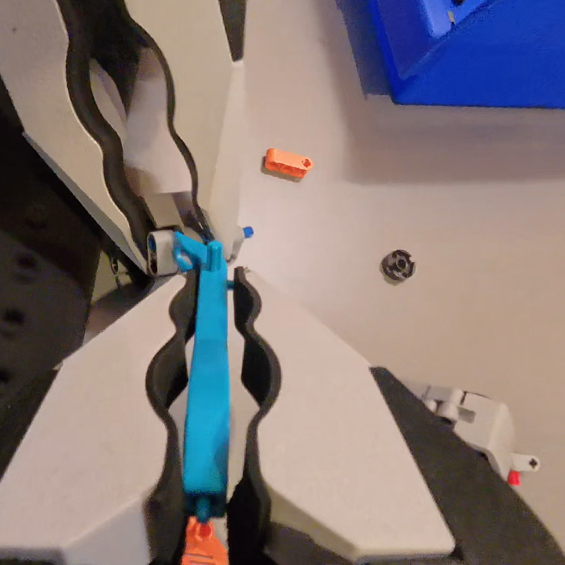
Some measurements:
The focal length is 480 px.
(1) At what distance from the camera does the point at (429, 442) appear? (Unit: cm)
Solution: 8.1
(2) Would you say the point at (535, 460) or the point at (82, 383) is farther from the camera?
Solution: point at (535, 460)
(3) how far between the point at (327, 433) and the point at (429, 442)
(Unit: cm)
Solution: 1.6
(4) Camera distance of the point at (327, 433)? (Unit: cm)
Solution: 8.0
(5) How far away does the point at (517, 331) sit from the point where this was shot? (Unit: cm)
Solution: 27.8
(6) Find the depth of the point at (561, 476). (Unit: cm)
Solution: 25.8
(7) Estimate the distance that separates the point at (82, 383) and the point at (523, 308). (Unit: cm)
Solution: 26.0
